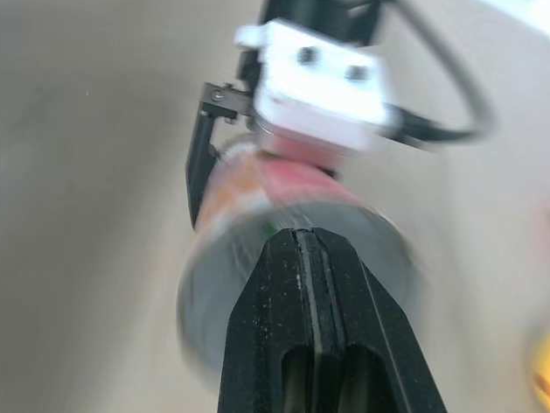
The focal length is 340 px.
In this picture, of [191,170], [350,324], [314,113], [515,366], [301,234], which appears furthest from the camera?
[515,366]

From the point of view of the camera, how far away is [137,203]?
0.703ft

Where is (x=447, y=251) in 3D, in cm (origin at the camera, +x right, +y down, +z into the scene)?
(14.5, 3.8, 28.8)

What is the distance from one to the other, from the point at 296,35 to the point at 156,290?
0.494 feet

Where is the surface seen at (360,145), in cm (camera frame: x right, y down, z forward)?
(3.0, -2.1, 12.1)

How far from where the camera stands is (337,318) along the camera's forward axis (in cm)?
6.1

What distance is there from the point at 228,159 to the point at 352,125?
0.063 meters

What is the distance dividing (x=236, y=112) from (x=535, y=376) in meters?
0.279

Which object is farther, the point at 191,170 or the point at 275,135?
the point at 191,170

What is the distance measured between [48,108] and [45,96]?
1.0 centimetres

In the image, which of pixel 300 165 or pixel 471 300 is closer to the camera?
pixel 300 165

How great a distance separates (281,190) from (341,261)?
0.035m

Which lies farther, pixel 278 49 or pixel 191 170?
pixel 191 170

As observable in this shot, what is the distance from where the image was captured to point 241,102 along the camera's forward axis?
171mm

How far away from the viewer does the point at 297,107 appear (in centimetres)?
11.5

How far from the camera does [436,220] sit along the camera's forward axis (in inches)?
11.83

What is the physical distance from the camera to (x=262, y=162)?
12.5cm

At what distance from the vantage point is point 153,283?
0.197 meters

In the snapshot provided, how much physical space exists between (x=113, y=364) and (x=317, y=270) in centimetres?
15.1

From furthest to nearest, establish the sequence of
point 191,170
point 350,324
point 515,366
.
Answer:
point 515,366, point 191,170, point 350,324

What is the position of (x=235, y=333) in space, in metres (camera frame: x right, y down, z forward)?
(-0.007, 0.022, 0.061)

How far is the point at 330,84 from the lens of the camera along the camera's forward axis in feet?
0.395

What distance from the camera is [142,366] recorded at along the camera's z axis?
17.5 cm
